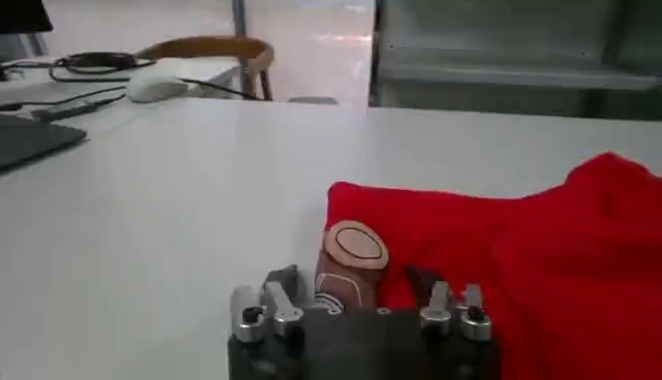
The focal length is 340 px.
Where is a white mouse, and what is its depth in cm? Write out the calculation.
Pixel: (150, 89)
Edges: (156, 76), (157, 100)
Size in the image = sqrt((157 - 156)**2 + (100 - 76)**2) = 24 px
Actual size ~ 4.4 cm
Depth = focal length * actual size / size in the image = 340 * 4.4 / 24 = 62.3 cm
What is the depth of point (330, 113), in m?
0.544
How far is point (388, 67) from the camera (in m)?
1.194
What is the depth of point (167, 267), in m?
0.236
